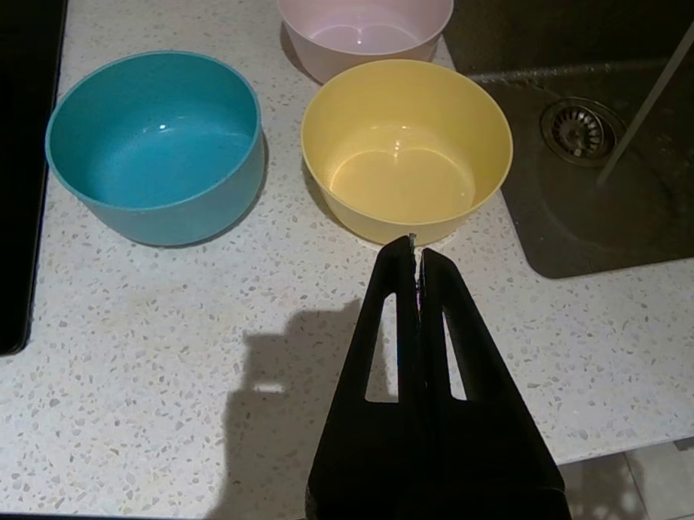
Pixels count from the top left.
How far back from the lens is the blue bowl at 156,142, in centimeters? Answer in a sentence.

Along the camera's viewing axis, the blue bowl at 156,142 is 33 cm out.

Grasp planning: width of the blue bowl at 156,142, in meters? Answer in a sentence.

To grasp the blue bowl at 156,142, the gripper must open about 0.12 m.

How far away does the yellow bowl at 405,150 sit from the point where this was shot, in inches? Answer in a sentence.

Seen from the camera, the yellow bowl at 405,150 lies at a depth of 13 in.

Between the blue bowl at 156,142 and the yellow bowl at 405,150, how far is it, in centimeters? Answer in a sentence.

The blue bowl at 156,142 lies at a distance from the yellow bowl at 405,150 of about 17 cm.

